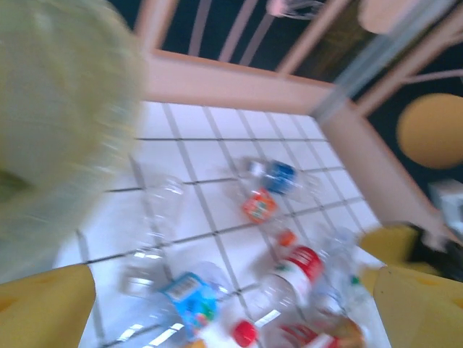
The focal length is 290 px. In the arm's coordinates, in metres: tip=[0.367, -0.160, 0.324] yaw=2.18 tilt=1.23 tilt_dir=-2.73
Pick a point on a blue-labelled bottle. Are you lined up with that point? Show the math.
Blue-labelled bottle: pixel (189, 301)
Going straight down, the gripper lands: below the picture
Offset right in the picture ~ 0.079 m
Offset up in the picture ~ 0.072 m
Picture right, in the arm's axes = (cos(yaw), sin(yaw)) = (cos(2.18), sin(2.18)) = (-0.572, 0.820)
Picture up, in the arm's axes = (-sin(yaw), cos(yaw)) = (-0.820, -0.572)
Move = offset right * picture right + offset up * picture up = 0.079 * (-0.572, 0.820) + 0.072 * (-0.820, -0.572) = (-0.104, 0.024) m
Goal = tip + move = (0.367, -0.160) + (-0.104, 0.024) = (0.263, -0.136) m
Distance to move = sqrt((-0.104)**2 + 0.024**2) = 0.107 m
Lined up (within 0.02 m)? 0.107 >= 0.02, so no
